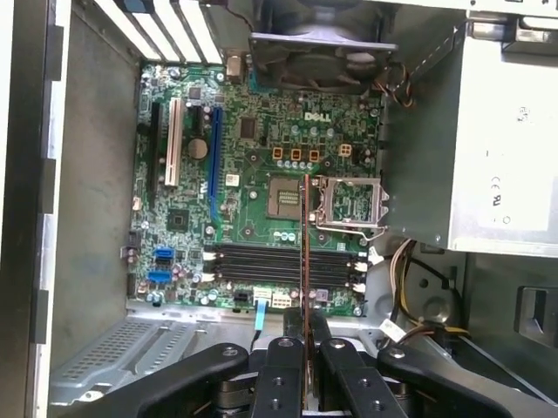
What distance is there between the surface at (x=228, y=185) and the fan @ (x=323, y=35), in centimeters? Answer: 18.2 cm.
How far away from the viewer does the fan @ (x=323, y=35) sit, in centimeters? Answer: 20.7 cm.
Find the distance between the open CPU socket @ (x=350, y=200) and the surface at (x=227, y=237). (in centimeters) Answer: 13.0 cm.
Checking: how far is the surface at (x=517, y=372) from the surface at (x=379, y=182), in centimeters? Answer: 18.5 cm.
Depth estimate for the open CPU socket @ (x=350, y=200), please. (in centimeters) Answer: 35.1 cm.
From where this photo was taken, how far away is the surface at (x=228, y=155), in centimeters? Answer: 35.0 cm.
